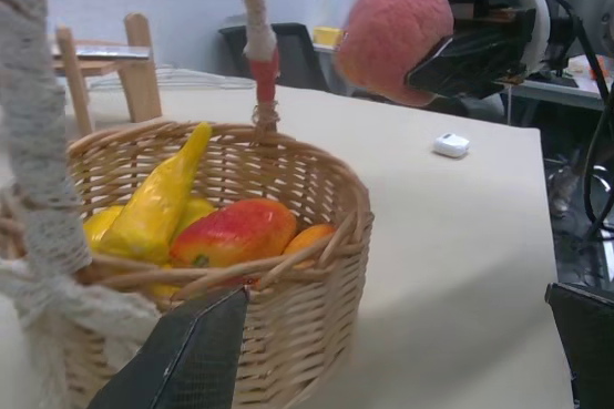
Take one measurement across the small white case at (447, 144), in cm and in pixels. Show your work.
Actual span ≈ 5.2 cm
Opposite edges: (433, 142), (468, 149)
Apparent span = sqrt((468 - 433)^2 + (149 - 142)^2) = 36 px
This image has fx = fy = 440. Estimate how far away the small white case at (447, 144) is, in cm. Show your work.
Distance = focal length * actual span / apparent span = 440 * 5.2 / 36 = 63.6 cm
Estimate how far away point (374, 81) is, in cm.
23.3
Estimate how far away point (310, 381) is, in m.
0.224
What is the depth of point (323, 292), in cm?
19.8
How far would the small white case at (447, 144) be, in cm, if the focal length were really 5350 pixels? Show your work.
Distance = focal length * actual span / apparent span = 5350 * 5.2 / 36 = 772.8 cm
